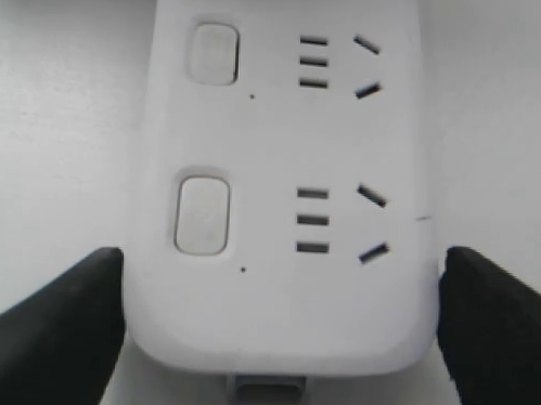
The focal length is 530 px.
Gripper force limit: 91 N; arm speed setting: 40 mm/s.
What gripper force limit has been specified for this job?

91 N

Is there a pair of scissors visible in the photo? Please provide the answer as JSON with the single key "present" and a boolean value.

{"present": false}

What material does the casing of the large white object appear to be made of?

White plastic

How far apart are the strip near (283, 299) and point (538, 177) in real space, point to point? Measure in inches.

Around 3.9 inches.

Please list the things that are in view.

White power strip, pale surface, dark gripper fingers

